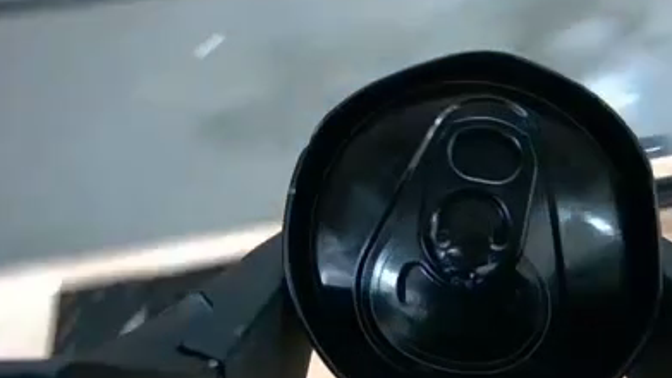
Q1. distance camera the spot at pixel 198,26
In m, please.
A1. roughly 1.736 m

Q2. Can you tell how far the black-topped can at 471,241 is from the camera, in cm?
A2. roughly 7.8 cm

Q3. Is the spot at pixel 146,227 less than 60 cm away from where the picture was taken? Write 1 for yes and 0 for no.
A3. 0

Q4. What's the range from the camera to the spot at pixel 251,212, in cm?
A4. roughly 141.5 cm

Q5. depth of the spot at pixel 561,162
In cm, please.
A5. roughly 7.8 cm

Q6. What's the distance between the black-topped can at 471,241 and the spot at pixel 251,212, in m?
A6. roughly 1.356 m

